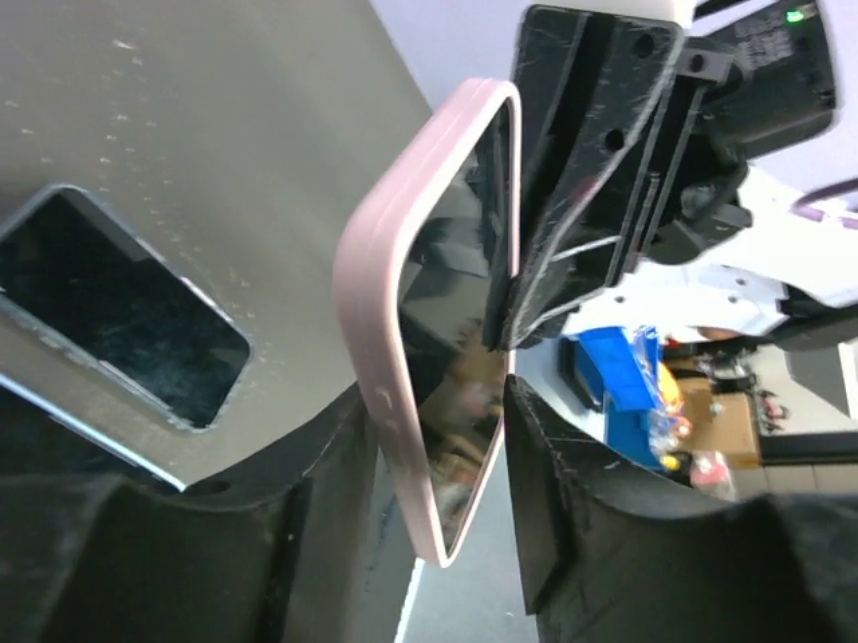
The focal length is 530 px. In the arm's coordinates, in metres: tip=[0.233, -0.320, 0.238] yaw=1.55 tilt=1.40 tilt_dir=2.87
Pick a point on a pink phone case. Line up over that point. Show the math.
Pink phone case: pixel (382, 228)
Spot straight below the gripper: (99, 455)
Error right in the image ≈ -0.064 m (measured parallel to the ground, though from here the point appears right of the landing spot)
Error up in the image ≈ 0.007 m
Image right, in the arm's axes = (cos(yaw), sin(yaw)) = (cos(1.55), sin(1.55)) = (0.021, 1.000)
Image up, in the arm's axes = (-sin(yaw), cos(yaw)) = (-1.000, 0.021)
Move = error right · image right + error up · image up = -0.064 · (0.021, 1.000) + 0.007 · (-1.000, 0.021) = (-0.008, -0.064) m
New position = tip + move = (0.233, -0.320) + (-0.008, -0.064) = (0.225, -0.384) m
Distance to move = √((-0.008)² + (-0.064)²) = 0.064 m
Lined up before the move (within 0.02 m)? 0.064 ≥ 0.02, so no
